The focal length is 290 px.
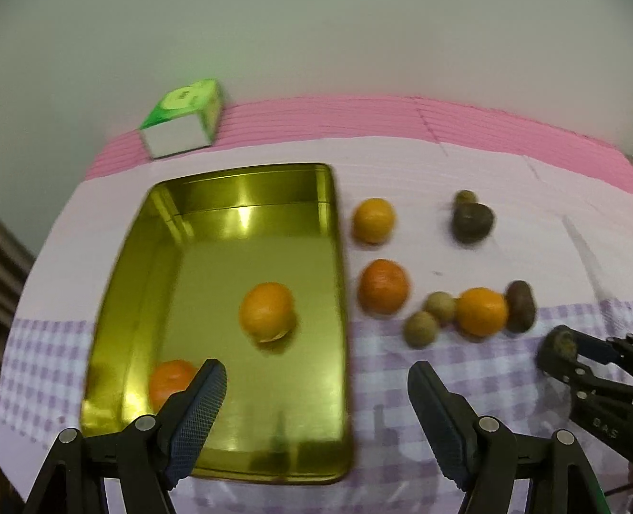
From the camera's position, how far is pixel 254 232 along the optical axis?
26.3cm

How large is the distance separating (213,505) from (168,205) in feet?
0.871

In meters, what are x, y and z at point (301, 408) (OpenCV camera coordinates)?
(-0.010, 0.099, 0.174)

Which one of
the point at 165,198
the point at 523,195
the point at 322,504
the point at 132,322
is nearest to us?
the point at 322,504

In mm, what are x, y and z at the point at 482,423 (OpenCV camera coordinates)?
(49, 47, 65)

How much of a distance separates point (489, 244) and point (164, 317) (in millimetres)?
300

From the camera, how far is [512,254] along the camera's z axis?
0.781 ft

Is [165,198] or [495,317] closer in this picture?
[495,317]

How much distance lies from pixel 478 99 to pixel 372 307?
463 millimetres

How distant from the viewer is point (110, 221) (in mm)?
295

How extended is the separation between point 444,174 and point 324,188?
0.152m

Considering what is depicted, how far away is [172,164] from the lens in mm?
351

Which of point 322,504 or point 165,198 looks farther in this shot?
point 165,198

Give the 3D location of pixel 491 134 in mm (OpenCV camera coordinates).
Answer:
(271, -198, 370)

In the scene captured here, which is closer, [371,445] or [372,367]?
[371,445]

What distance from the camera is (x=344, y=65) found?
1.288ft

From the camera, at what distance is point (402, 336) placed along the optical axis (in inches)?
7.88

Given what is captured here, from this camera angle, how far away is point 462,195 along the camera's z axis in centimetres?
25.9

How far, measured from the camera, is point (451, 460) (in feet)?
0.202

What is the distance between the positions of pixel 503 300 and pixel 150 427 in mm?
218

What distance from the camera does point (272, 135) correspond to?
1.211 ft

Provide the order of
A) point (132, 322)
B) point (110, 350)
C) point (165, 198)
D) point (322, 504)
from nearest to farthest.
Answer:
point (322, 504) → point (110, 350) → point (132, 322) → point (165, 198)

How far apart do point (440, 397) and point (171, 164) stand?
1.309 ft
